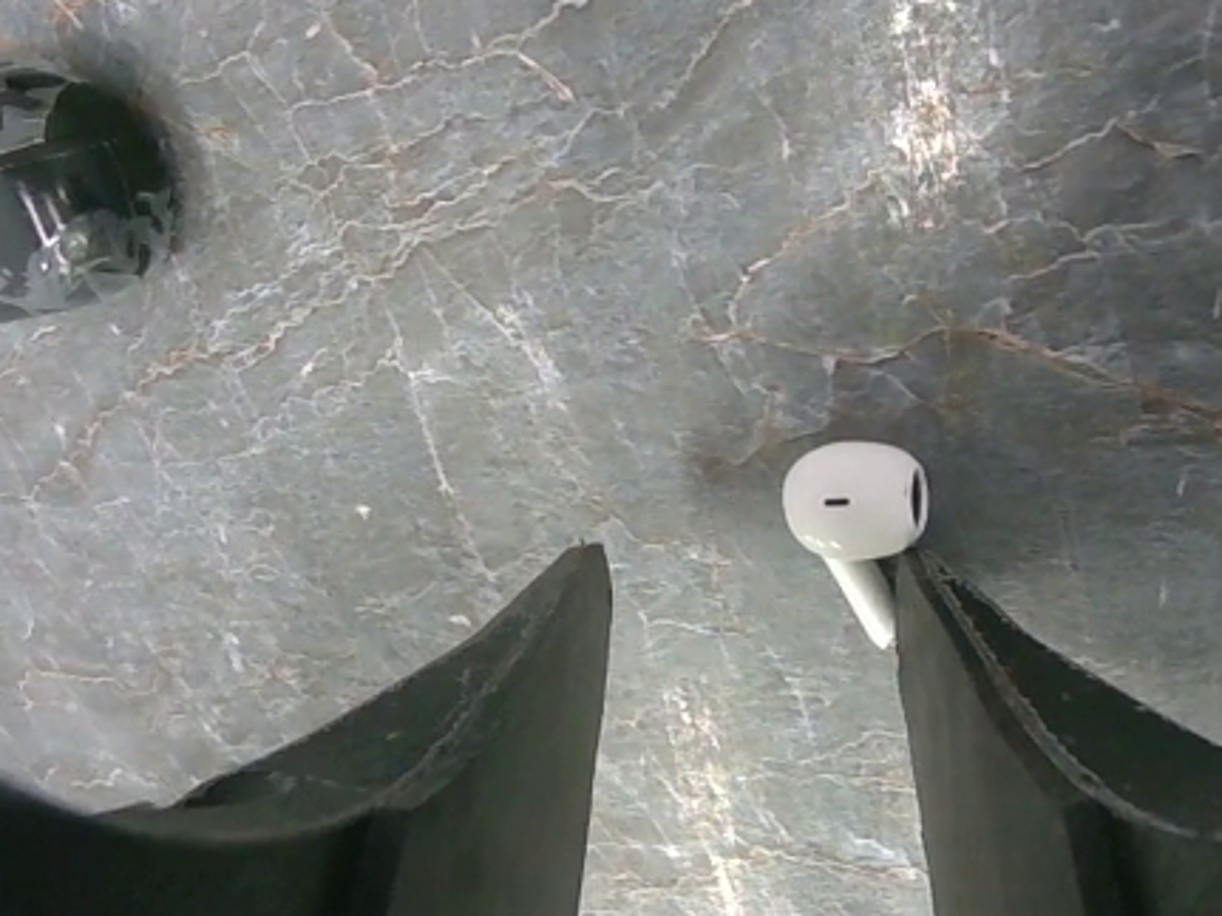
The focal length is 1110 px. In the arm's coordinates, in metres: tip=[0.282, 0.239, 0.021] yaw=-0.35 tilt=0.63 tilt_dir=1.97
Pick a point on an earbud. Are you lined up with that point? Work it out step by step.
Earbud: at (851, 500)
Spot straight below the gripper: (791, 534)
Offset right in the image: about 0.011 m
Offset up in the image: about 0.010 m
Image right, in the arm's axes = (cos(yaw), sin(yaw)) = (cos(-0.35), sin(-0.35)) = (0.939, -0.343)
Image up, in the arm's axes = (-sin(yaw), cos(yaw)) = (0.343, 0.939)
Move = offset right * image right + offset up * image up = 0.011 * (0.939, -0.343) + 0.010 * (0.343, 0.939) = (0.014, 0.006) m
New position = tip + move = (0.282, 0.239) + (0.014, 0.006) = (0.296, 0.245) m
Length of the move = sqrt(0.014^2 + 0.006^2) = 0.015 m
Lined up (within 0.02 m)? 0.015 < 0.02, so yes
